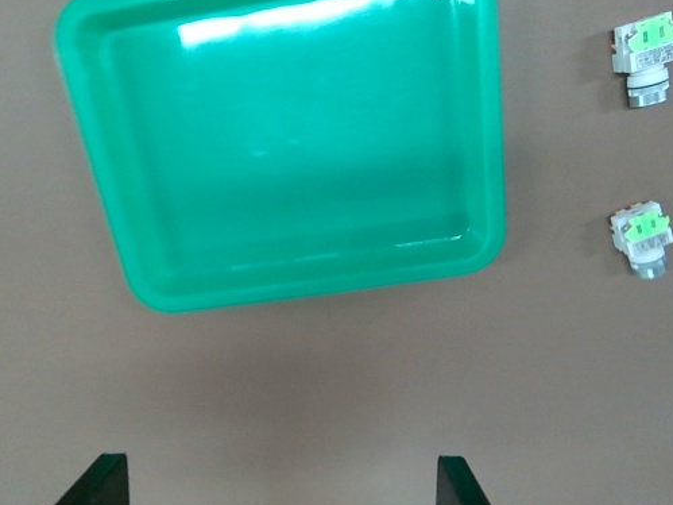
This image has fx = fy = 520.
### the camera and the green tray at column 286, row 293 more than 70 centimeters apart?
No.

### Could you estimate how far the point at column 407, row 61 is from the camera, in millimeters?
419 millimeters.

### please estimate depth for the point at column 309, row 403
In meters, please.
0.529 meters.

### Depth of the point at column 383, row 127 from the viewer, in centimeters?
43.6 centimeters.

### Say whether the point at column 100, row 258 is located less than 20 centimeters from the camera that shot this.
No.

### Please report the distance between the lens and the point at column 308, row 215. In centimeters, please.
46.2 centimeters.

